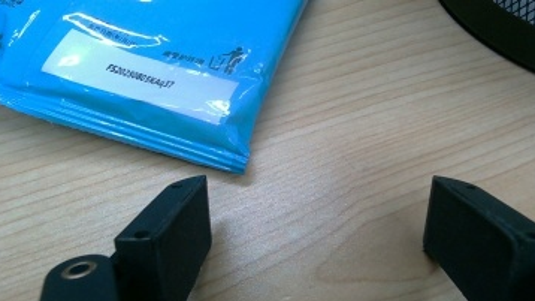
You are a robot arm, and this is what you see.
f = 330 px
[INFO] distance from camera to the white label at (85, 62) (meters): 0.117
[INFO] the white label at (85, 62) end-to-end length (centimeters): 6.8
